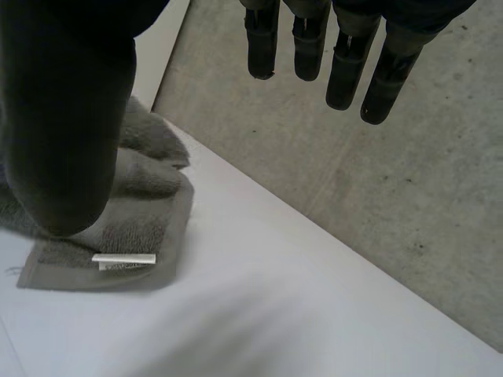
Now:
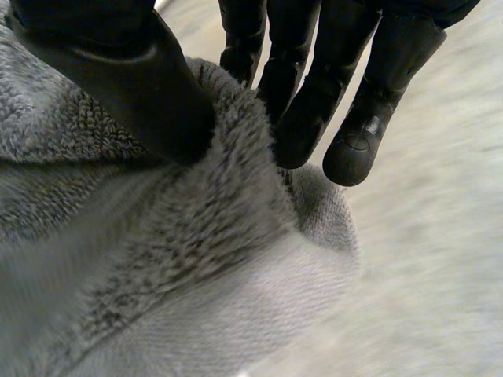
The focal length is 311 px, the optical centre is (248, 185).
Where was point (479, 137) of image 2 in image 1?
out of view
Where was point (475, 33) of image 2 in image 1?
out of view
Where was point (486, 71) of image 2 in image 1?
out of view
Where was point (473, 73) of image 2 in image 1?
out of view
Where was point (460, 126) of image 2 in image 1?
out of view
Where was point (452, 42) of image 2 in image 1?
out of view
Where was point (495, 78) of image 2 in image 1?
out of view
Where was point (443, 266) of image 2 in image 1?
out of view
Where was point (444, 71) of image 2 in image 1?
out of view
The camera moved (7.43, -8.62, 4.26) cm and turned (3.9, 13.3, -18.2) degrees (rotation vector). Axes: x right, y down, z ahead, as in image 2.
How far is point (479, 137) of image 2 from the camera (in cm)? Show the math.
In image 1: out of view, so can't triangulate
Estimated depth ≈ 50.1 cm
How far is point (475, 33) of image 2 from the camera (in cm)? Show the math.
In image 1: out of view, so can't triangulate
Estimated depth ≈ 53.4 cm
